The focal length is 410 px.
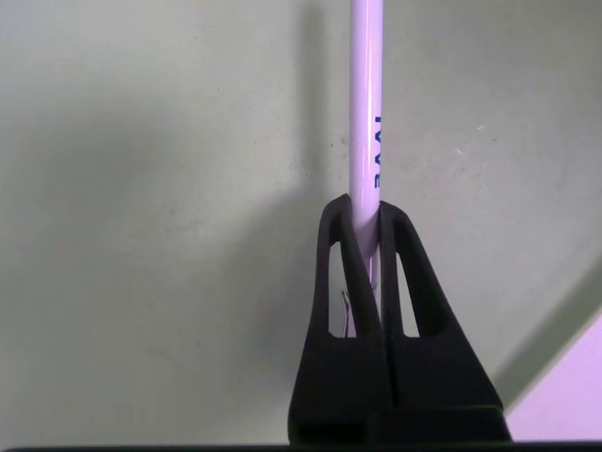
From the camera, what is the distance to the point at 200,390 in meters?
0.170

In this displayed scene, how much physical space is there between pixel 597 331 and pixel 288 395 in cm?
13.1

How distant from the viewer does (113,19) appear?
0.149m

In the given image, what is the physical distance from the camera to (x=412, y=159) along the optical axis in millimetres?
149

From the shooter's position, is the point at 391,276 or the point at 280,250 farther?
the point at 280,250

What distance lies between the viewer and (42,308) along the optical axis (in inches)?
6.65

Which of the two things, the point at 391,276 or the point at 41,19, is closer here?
the point at 391,276

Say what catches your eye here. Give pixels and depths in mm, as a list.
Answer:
- white pen [366,112]: 108 mm

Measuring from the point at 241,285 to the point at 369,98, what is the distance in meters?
0.090

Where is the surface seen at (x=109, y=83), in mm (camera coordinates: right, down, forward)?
(-69, -52, 153)

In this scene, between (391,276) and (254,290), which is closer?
(391,276)

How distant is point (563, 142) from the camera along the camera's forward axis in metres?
0.144

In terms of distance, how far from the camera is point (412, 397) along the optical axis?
6.6 cm

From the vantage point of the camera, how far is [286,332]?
0.538ft

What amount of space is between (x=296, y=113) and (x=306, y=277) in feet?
0.205

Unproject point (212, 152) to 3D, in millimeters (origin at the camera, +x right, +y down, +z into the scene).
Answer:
(-32, -27, 154)

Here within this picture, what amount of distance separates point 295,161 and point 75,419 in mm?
142

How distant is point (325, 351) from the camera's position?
0.253 ft
